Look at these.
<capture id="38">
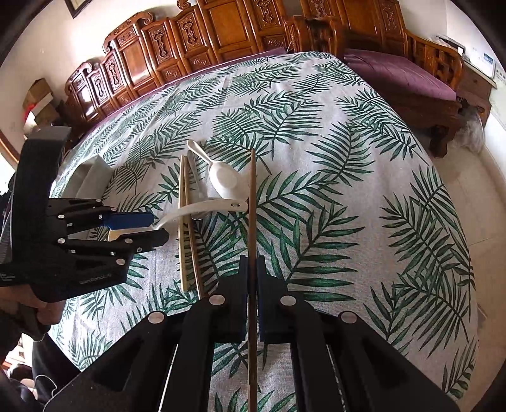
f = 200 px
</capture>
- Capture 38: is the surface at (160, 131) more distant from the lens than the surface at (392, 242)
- Yes.
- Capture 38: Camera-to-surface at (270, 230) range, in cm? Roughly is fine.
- That's 18 centimeters.
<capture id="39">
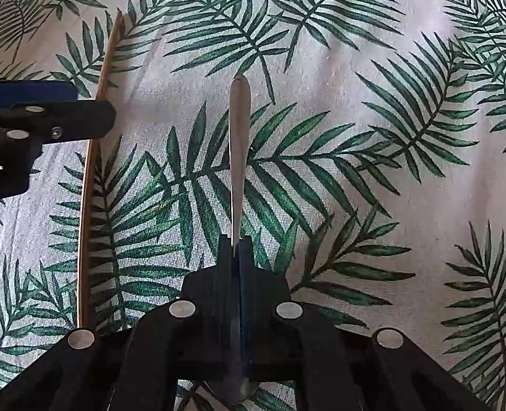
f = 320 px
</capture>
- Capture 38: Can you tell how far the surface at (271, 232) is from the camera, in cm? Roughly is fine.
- 17 centimeters from the camera.
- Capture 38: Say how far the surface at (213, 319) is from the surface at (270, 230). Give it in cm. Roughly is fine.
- approx 11 centimeters
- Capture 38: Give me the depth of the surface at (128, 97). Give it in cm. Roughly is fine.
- Roughly 109 centimeters from the viewpoint.
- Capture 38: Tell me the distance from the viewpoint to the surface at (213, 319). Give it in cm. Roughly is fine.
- It's about 7 centimeters away.
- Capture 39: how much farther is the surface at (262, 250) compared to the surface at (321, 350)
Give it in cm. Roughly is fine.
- Around 7 centimeters, I think.
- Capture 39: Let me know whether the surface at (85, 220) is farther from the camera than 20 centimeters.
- No.
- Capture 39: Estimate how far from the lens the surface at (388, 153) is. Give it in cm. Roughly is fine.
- I'd say 15 centimeters.
